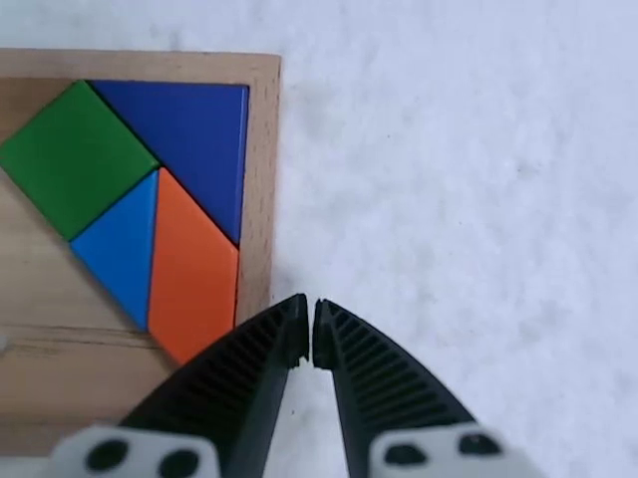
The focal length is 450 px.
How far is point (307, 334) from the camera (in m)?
0.13
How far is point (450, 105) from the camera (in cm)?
15.2
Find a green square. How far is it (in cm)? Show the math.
Location: (75, 158)
Edge pixels: (30, 198), (120, 120)
Size in pixels = √((120 - 30)² + (198 - 120)²) = 119 px
Physical size ≈ 3.8 cm
Distance from the camera = focal length · physical size / size in pixels = 450 · 3.8 / 119 = 14.4 cm
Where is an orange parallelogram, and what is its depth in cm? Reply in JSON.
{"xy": [194, 274], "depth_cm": 14.1}
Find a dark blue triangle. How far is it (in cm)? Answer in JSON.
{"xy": [194, 134], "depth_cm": 14.4}
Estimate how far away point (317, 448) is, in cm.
14.4
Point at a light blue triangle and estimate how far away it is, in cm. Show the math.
Location: (121, 244)
Edge pixels: (71, 245), (152, 251)
Size in pixels = √((152 - 71)² + (251 - 245)²) = 81 px
Physical size ≈ 2.5 cm
Distance from the camera = focal length · physical size / size in pixels = 450 · 2.5 / 81 = 13.9 cm
